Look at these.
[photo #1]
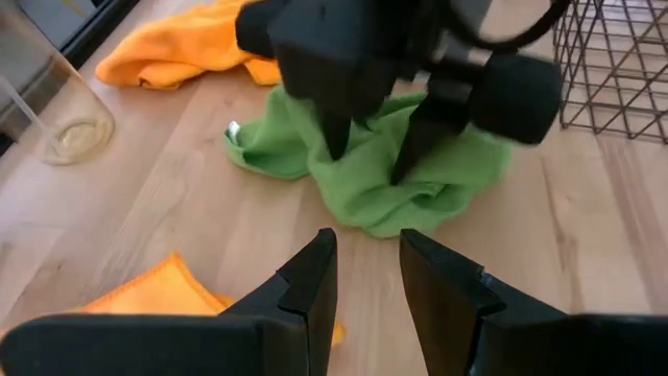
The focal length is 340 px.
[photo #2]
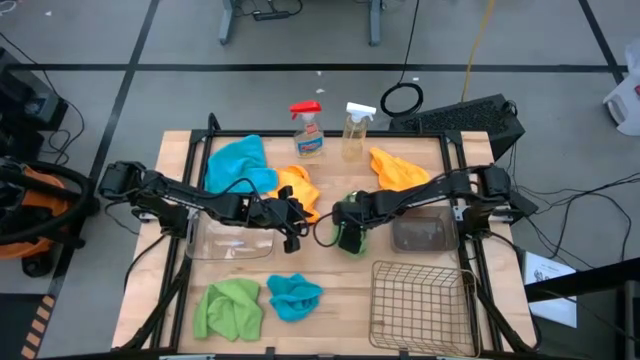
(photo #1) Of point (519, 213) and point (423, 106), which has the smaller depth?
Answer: point (423, 106)
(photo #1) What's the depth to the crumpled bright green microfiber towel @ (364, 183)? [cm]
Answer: 23
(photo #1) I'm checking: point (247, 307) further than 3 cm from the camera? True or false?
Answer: true
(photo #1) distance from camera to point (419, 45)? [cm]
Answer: 14
